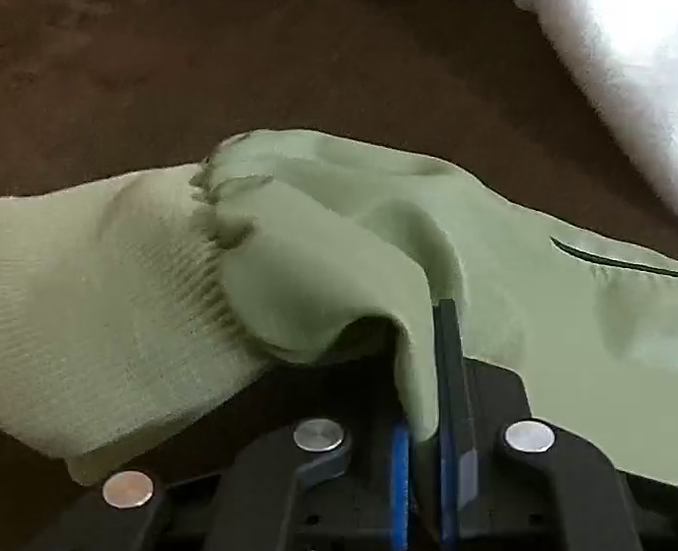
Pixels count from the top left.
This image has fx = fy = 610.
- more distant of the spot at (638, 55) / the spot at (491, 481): The spot at (638, 55)
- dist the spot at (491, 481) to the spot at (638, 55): 24.8 cm
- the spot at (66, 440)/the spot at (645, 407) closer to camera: The spot at (66, 440)
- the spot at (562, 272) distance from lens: 19.9 cm
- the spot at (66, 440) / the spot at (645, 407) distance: 16.6 cm
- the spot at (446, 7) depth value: 35.6 cm
